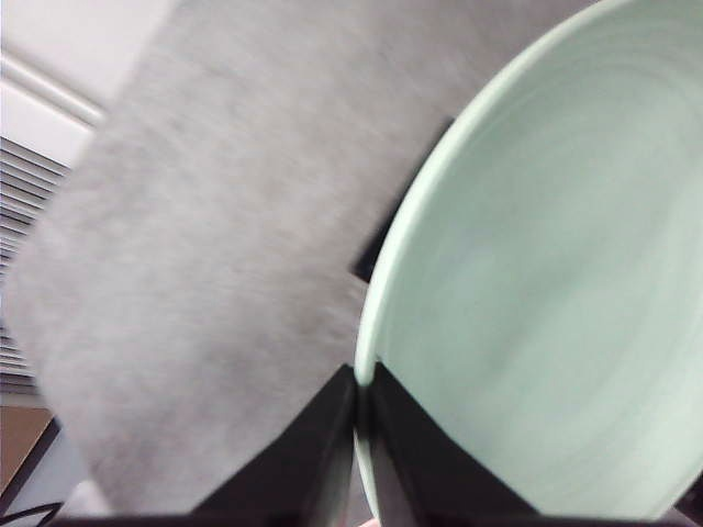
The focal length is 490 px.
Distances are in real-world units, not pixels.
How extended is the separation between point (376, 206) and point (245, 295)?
14.7 cm

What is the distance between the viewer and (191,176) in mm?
531

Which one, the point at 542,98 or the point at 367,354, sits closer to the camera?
the point at 367,354

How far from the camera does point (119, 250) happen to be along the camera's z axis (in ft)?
1.820

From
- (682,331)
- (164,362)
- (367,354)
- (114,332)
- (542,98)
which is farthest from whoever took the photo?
(114,332)

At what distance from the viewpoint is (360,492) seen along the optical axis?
0.356 meters

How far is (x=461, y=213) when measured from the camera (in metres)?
0.135

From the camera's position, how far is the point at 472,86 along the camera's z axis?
0.395 meters

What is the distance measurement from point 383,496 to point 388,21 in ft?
1.464

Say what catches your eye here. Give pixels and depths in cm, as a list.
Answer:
- green plate (549, 307): 16.4 cm

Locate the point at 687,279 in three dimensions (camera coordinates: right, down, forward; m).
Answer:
(0.120, 0.006, 0.182)

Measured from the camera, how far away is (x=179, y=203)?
52.8 cm

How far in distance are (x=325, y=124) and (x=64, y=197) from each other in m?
0.390

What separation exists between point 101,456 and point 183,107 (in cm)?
37.9

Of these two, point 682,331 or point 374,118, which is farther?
point 374,118

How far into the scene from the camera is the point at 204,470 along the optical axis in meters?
0.424

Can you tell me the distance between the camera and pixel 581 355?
0.574ft

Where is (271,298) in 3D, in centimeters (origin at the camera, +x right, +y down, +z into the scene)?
(-7.8, 3.2, 43.8)
